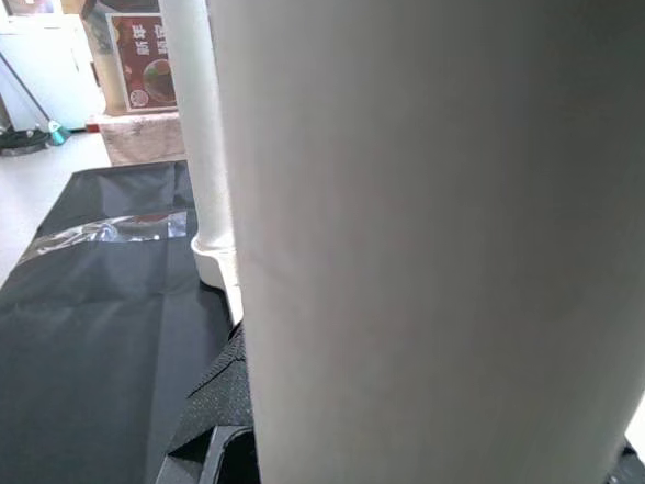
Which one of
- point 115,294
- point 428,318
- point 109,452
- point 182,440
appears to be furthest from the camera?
point 115,294

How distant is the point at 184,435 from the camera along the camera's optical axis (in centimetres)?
6.6

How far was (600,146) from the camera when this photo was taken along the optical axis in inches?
1.45

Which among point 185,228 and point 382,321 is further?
point 185,228

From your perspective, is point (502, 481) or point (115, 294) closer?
point (502, 481)

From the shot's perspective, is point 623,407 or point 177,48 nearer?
point 623,407

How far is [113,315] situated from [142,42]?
70.8cm

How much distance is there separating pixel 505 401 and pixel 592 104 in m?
0.031

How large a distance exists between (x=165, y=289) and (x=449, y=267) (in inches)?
15.41

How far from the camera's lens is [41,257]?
17.83 inches

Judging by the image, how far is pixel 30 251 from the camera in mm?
465

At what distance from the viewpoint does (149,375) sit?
31.2 cm

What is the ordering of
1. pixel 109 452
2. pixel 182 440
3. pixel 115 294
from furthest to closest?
pixel 115 294
pixel 109 452
pixel 182 440

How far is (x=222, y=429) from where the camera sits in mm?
64

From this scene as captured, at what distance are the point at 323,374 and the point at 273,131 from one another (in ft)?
0.089

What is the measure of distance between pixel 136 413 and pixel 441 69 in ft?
1.005

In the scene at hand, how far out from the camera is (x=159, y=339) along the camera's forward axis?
1.124 feet

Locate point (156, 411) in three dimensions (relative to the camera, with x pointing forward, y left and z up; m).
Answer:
(0.286, 0.107, -0.109)

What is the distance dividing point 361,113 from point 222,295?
1.204 ft

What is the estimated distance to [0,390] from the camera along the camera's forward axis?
1.005 feet

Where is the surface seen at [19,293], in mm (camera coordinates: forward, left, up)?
(401, 271, -46)

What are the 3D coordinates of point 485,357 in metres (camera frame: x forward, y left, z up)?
(0.045, -0.017, -0.012)

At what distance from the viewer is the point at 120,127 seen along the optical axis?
909mm
